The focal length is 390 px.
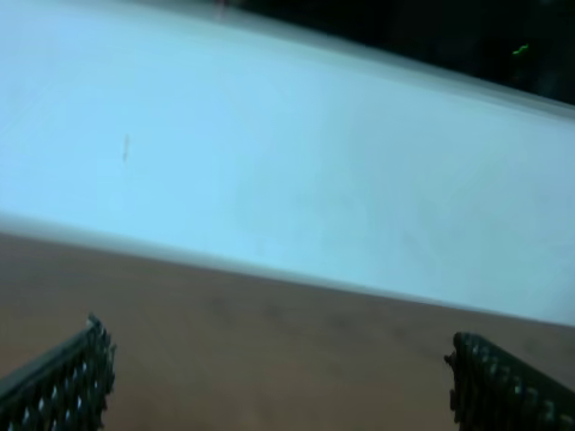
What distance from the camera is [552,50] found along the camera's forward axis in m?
0.64

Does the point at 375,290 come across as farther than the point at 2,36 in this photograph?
Yes

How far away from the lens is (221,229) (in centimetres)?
64.9

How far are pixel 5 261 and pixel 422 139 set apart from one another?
0.63m

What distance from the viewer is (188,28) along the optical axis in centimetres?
53.1

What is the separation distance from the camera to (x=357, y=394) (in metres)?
0.47

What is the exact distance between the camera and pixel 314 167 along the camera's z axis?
0.61m

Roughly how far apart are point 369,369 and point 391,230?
0.791 ft

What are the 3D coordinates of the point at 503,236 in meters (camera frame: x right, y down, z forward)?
(0.379, 0.037, 0.674)

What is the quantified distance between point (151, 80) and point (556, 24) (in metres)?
0.66

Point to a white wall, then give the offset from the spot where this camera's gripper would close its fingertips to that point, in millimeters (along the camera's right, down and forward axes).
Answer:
(289,157), offset (3, -124, 512)

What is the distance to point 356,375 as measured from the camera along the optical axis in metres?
0.50

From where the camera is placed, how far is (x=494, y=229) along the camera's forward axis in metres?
0.67

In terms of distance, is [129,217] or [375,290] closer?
[129,217]

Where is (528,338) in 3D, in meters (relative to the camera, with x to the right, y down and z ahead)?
(0.431, 0.219, 0.684)

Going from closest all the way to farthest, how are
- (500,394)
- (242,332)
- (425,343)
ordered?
(500,394)
(242,332)
(425,343)

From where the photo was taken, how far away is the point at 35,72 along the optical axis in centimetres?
54.7

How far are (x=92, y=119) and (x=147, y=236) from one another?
0.20 m
